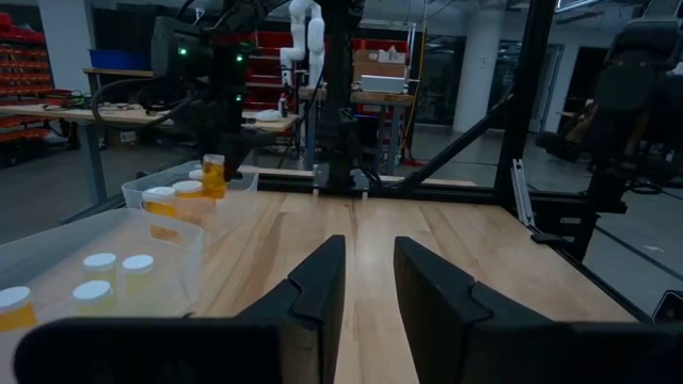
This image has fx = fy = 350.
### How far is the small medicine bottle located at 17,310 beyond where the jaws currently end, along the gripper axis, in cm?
13.2

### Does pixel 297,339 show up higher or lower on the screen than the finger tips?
Lower.

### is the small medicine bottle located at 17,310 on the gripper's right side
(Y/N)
N.

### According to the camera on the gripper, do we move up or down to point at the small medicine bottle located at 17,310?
down

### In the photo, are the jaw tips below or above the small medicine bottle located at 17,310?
Above.

